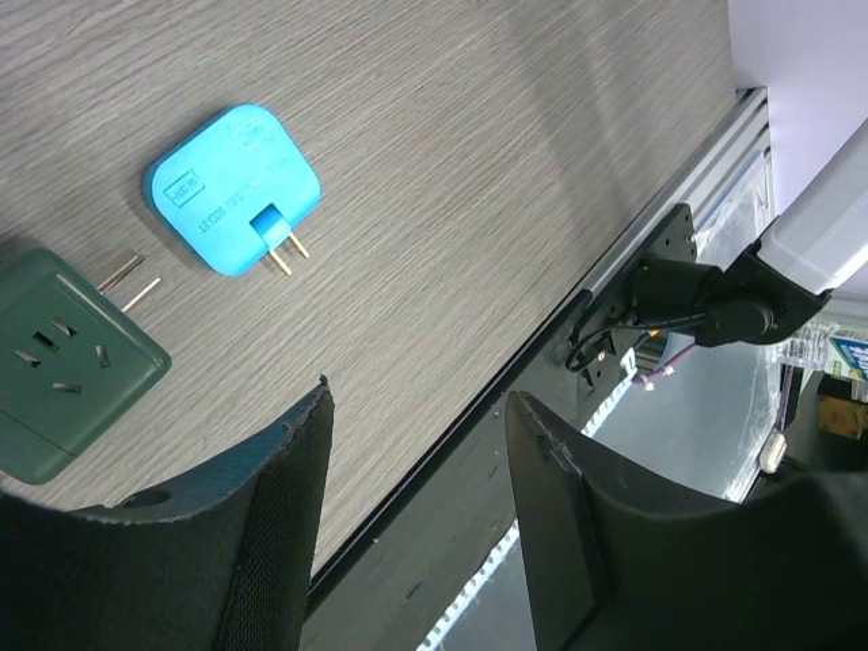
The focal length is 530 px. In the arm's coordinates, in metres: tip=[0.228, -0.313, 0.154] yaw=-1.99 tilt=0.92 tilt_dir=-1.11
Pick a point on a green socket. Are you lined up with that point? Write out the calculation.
Green socket: pixel (68, 360)
Going straight down, the gripper lands at: (235, 319)
Gap right in the picture ≈ -0.073 m
Gap up in the picture ≈ 0.005 m, after correcting for the viewing angle (in raw pixels, the point is below the landing spot)
Picture right, in the arm's axes = (cos(yaw), sin(yaw)) = (cos(-1.99), sin(-1.99)) = (-0.407, -0.913)
Picture up, in the arm's axes = (-sin(yaw), cos(yaw)) = (0.913, -0.407)
Move = gap right · picture right + gap up · picture up = -0.073 · (-0.407, -0.913) + 0.005 · (0.913, -0.407) = (0.034, 0.065) m
Target = tip + move = (0.228, -0.313) + (0.034, 0.065) = (0.262, -0.248) m
Length of the move = √(0.034² + 0.065²) = 0.073 m
Lined up (within 0.02 m)? 0.073 ≥ 0.02, so no
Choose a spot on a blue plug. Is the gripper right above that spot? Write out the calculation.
Blue plug: pixel (217, 176)
Going straight down, the gripper lands at: (235, 319)
Gap right in the picture ≈ -0.009 m
Gap up in the picture ≈ 0.064 m
Picture right, in the arm's axes = (cos(yaw), sin(yaw)) = (cos(-1.99), sin(-1.99)) = (-0.407, -0.913)
Picture up, in the arm's axes = (-sin(yaw), cos(yaw)) = (0.913, -0.407)
Move = gap right · picture right + gap up · picture up = -0.009 · (-0.407, -0.913) + 0.064 · (0.913, -0.407) = (0.062, -0.018) m
Target = tip + move = (0.228, -0.313) + (0.062, -0.018) = (0.290, -0.331) m
Length of the move = √(0.062² + (-0.018)²) = 0.065 m
Lined up (within 0.02 m)? 0.065 ≥ 0.02, so no
